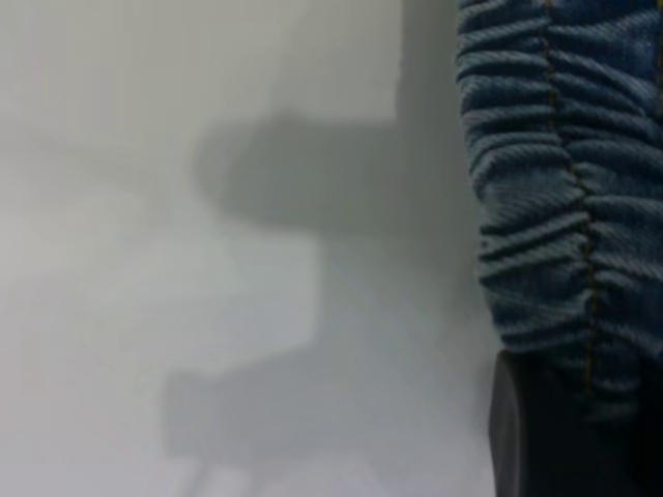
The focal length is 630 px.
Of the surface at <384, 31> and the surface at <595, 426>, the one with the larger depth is the surface at <384, 31>.
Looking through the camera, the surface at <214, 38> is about 18.4 centimetres away.
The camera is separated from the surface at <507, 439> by 11.3 centimetres.
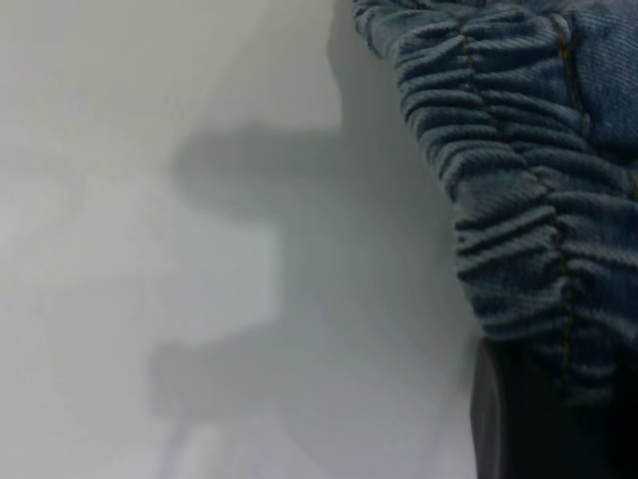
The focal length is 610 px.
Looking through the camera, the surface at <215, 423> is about 21.2 centimetres away.
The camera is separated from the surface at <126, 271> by 21.0 centimetres.
